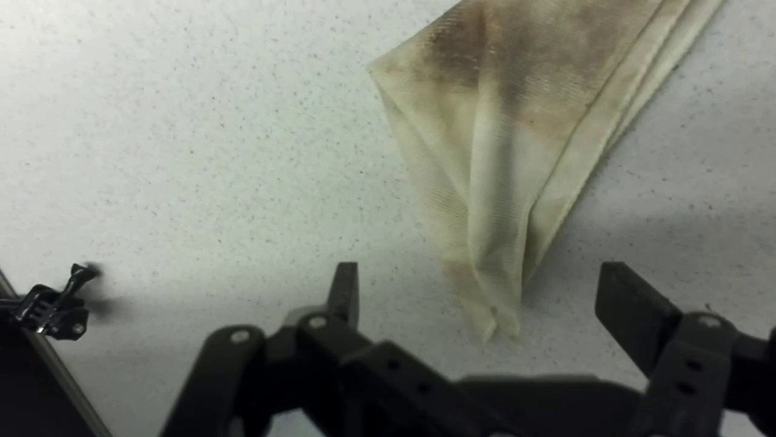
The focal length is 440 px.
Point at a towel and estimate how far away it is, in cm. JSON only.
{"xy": [515, 91], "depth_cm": 25.3}
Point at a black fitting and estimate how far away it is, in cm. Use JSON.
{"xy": [51, 309], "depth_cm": 36.8}
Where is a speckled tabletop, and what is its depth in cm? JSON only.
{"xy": [230, 170], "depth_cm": 31.7}
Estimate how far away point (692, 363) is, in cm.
9.1
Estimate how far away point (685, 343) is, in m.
0.100
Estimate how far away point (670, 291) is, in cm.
28.5
